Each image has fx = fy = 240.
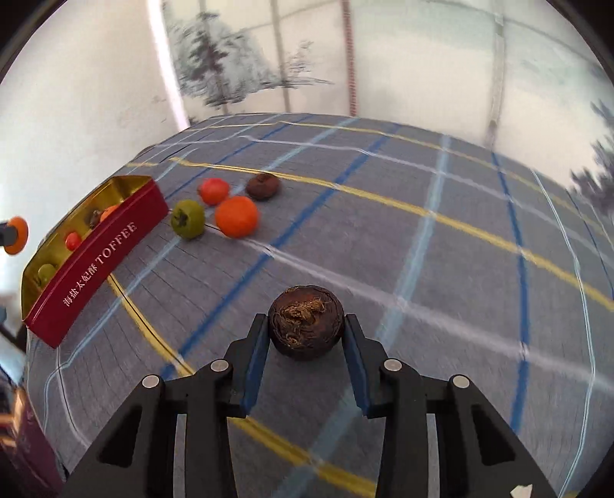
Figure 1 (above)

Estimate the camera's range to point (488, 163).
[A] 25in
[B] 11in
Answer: [B]
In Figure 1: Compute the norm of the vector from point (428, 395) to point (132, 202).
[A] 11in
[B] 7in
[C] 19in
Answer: [A]
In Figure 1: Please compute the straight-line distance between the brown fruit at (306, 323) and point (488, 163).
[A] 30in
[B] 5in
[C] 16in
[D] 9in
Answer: [C]
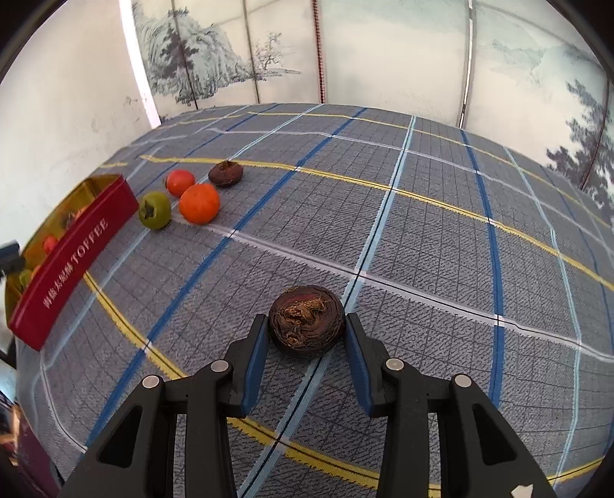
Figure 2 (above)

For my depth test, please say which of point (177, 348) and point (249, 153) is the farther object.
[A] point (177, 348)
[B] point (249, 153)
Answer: [B]
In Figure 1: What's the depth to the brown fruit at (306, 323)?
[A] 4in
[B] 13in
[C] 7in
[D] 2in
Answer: [A]
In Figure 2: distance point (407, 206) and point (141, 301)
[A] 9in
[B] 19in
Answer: [A]
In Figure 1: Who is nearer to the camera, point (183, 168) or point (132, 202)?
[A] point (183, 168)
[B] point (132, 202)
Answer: [B]
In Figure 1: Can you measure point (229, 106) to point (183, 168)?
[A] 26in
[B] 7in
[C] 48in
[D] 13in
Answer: [C]
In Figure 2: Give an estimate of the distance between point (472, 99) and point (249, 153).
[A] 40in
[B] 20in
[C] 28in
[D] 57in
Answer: [C]
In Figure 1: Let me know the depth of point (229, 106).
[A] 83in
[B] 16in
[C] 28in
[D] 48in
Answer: [D]
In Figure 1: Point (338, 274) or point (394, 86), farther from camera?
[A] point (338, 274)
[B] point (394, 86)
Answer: [B]
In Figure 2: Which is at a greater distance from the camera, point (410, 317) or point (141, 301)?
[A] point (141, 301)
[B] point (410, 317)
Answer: [A]
